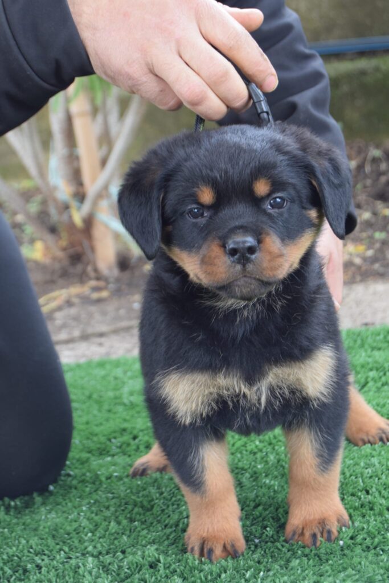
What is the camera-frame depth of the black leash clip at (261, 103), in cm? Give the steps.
Edges: (251, 82), (267, 124)
True span across the line of sight ≈ 3.3 cm
Apparent span = √((267 - 251)² + (124 - 82)²) = 45 px
Focal length ≈ 1290 px
Distance = focal length × true span / apparent span = 1290 × 3.3 / 45 = 94.6 cm
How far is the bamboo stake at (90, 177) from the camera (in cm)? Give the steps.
Edges: (78, 92), (109, 277)
True span across the line of sight ≈ 27.0 cm
Apparent span = √((109 - 78)² + (277 - 92)²) = 188 px
Distance = focal length × true span / apparent span = 1290 × 27.0 / 188 = 185.3 cm
